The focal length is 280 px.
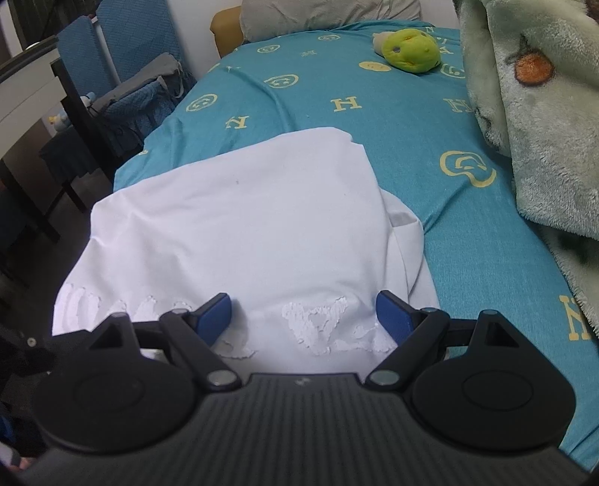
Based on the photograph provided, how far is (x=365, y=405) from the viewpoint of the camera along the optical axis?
4.8cm

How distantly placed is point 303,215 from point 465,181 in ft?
0.555

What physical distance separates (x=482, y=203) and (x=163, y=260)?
10.77 inches

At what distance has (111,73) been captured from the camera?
0.984 metres

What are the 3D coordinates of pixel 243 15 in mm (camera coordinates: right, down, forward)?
(-228, -818, 794)

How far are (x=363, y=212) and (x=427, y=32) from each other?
0.920 metres

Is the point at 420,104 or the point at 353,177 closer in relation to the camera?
the point at 353,177

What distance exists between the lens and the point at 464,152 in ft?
0.912

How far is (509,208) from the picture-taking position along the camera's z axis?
0.215m

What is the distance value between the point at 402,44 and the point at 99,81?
54.92 inches

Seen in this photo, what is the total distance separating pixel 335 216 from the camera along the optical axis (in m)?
0.182

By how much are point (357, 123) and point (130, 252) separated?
11.65 inches

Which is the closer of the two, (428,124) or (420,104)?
(428,124)

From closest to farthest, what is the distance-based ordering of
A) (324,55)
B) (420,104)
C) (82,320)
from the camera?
(82,320)
(420,104)
(324,55)

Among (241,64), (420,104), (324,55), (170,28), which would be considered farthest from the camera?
(170,28)

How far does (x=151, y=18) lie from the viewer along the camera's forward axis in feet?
2.684

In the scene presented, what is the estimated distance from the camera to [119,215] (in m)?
0.224

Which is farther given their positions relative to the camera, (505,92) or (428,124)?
(428,124)

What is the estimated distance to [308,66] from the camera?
0.533 meters

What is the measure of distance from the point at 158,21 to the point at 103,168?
74.5 cm

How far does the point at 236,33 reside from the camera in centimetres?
85.7

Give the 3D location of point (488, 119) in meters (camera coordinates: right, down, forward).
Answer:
(0.217, -0.133, 0.254)

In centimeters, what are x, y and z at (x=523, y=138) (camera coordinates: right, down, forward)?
(20.0, -8.6, 18.4)
